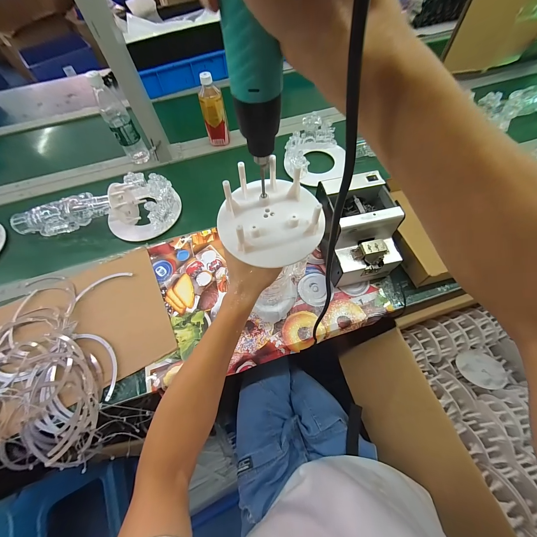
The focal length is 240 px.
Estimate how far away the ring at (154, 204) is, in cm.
61.5
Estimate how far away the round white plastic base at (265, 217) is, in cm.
22.8
